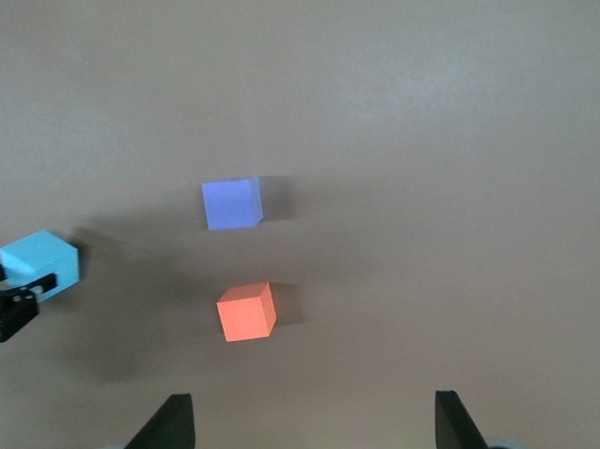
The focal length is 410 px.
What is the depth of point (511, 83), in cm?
52.8
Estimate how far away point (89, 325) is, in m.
0.641
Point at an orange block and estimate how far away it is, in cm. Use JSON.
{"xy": [246, 312], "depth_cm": 56.1}
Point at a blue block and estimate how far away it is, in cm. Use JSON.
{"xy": [42, 264], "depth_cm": 52.5}
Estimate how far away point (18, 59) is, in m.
0.533
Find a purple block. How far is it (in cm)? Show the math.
Pixel: (230, 202)
Edges: (204, 207), (260, 201)
Size in the image = sqrt((260 - 204)^2 + (207 - 201)^2) = 56 px
Physical size ≈ 7.2 cm
Depth = focal length * physical size / size in the image = 410 * 7.2 / 56 = 52.7 cm
